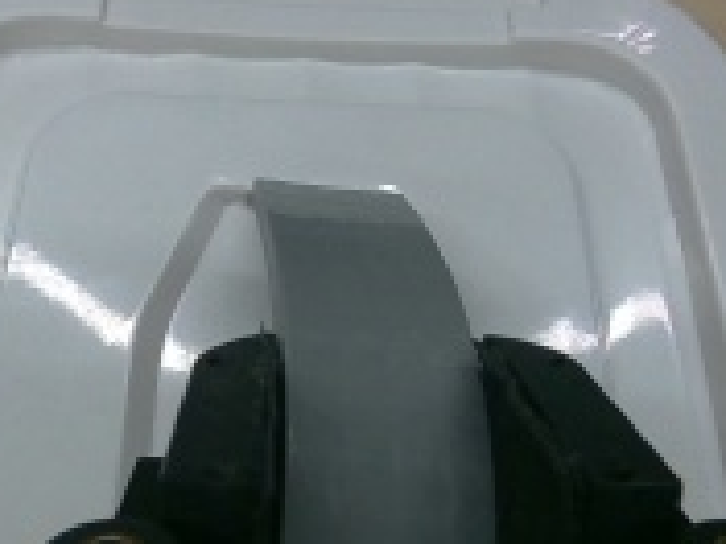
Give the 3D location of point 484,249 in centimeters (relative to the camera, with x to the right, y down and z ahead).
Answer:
(2.2, -0.4, 16.5)

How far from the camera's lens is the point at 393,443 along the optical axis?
8.9 centimetres

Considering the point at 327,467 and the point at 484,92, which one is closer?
the point at 327,467

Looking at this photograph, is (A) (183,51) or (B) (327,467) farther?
(A) (183,51)

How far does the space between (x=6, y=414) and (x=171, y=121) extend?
0.211 feet

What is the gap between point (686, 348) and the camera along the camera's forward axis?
157 millimetres

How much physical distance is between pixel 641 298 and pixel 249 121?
79mm

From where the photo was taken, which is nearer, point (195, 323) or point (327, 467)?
point (327, 467)

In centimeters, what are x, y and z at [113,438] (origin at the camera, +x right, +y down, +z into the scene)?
(-3.9, 2.6, 13.5)

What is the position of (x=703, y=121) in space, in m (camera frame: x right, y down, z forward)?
(0.063, -0.028, 0.175)

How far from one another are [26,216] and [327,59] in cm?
6.5

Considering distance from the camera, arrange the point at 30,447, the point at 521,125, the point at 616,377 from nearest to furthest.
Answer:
1. the point at 30,447
2. the point at 616,377
3. the point at 521,125

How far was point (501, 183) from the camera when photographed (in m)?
0.171

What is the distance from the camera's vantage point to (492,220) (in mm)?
168

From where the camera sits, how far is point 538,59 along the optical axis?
0.182 meters

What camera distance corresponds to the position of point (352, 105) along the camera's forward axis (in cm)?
17.6

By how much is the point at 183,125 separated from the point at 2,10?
1.66 inches

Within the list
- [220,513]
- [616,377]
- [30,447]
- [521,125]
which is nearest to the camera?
[220,513]

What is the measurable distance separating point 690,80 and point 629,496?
12.8cm

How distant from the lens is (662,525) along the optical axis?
7.3cm

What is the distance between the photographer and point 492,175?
0.562 ft

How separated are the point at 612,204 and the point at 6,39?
11.9cm

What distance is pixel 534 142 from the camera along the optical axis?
0.175 meters
